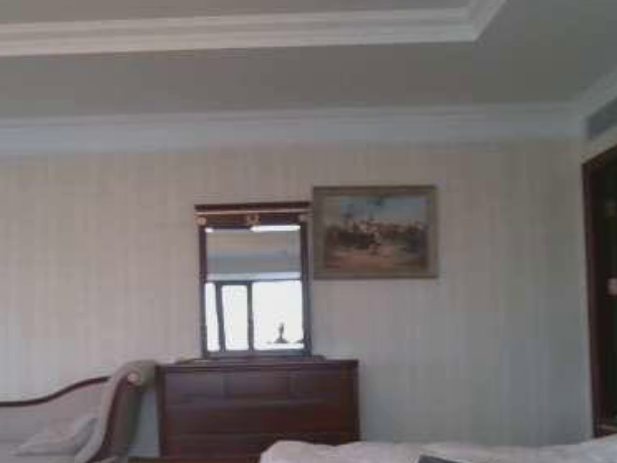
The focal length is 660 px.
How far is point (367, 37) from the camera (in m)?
3.170
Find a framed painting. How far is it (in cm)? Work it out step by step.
Location: (375, 233)
Endpoints: (314, 232), (437, 232)
Apparent size = 437 - 314 = 123 px
Real size ≈ 77.7 cm
Depth = focal length × real size / apparent size = 660 × 77.7 / 123 = 416.9 cm
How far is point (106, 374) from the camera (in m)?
4.060
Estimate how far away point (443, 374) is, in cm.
408.3
